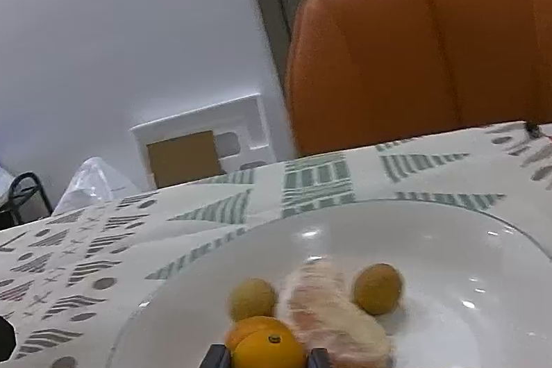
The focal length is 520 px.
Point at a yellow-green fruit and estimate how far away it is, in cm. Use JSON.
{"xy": [379, 288], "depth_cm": 24.9}
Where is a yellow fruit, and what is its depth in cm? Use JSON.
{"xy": [266, 363], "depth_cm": 13.1}
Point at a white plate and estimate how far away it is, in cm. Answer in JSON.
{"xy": [487, 307], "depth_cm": 22.4}
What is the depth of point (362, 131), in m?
0.645
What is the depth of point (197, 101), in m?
1.669
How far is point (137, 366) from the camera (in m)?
0.230
